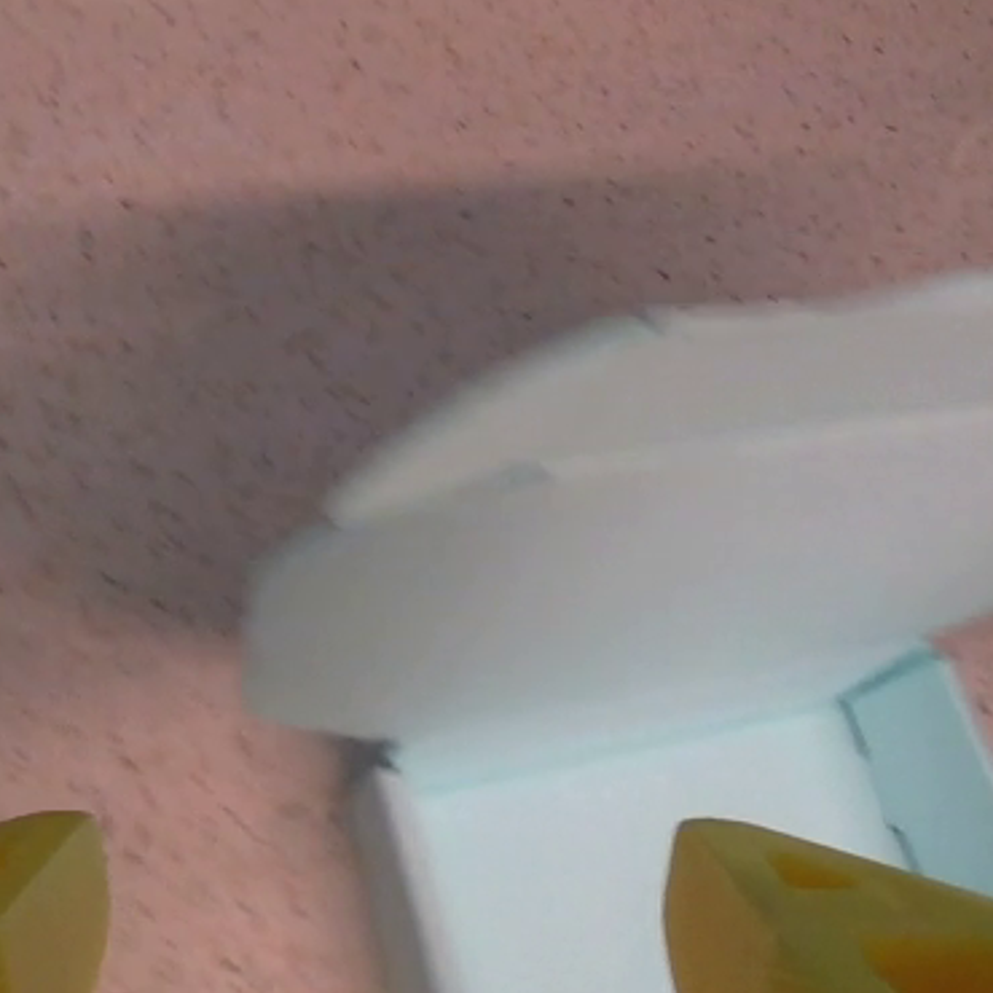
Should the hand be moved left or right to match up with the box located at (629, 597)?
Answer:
Right for the box located at (629, 597).
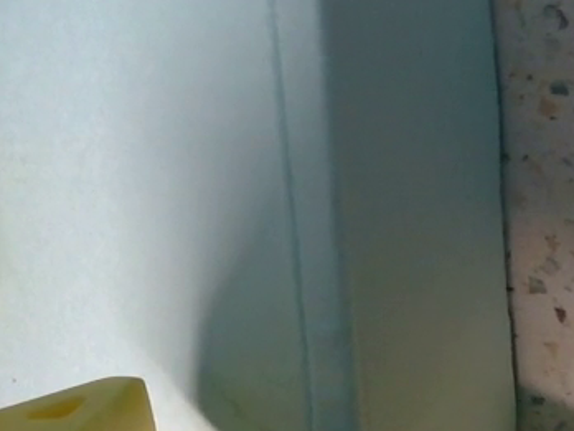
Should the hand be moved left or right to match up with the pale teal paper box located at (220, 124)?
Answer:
Left for the pale teal paper box located at (220, 124).
